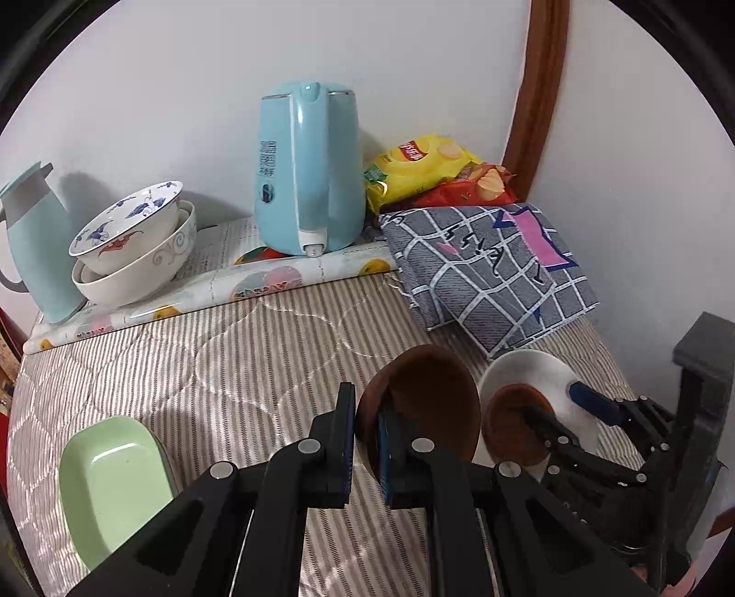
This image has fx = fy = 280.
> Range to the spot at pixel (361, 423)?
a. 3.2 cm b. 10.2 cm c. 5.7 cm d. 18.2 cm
b.
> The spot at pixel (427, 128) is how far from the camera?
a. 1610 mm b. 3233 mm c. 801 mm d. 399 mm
d.
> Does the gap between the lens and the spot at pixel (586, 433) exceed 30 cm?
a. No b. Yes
a.
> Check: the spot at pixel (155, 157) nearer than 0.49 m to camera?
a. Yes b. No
a.
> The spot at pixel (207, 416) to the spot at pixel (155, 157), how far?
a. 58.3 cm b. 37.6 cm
b.
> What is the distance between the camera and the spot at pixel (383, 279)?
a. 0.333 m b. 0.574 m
a.
